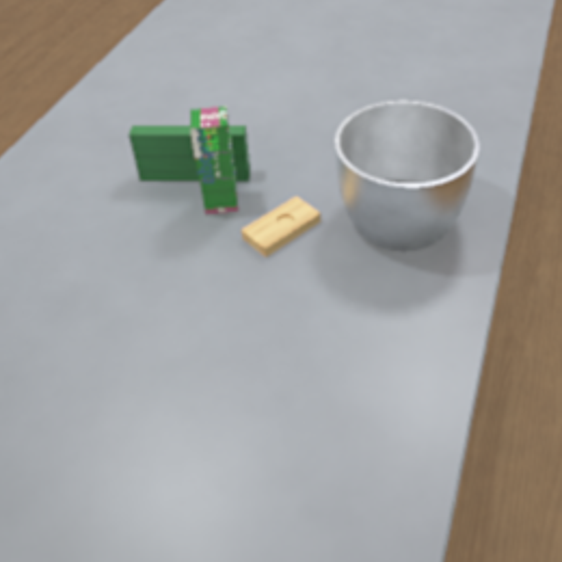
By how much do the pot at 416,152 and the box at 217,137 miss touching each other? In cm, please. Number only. 8.9
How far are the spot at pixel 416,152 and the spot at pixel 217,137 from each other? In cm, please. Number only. 18.6
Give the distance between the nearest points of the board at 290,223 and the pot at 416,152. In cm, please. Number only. 2.3
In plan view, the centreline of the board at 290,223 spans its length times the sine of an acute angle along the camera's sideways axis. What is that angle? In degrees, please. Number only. 53
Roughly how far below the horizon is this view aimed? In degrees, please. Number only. 47
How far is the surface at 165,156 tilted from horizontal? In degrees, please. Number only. 90
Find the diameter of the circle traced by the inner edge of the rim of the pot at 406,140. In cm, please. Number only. 11.2
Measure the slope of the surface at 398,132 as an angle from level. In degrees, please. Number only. 85
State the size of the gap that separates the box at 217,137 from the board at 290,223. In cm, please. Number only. 3.0
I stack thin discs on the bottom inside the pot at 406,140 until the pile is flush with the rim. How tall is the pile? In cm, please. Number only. 7.8
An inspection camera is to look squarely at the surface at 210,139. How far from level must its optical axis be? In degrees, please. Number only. 0
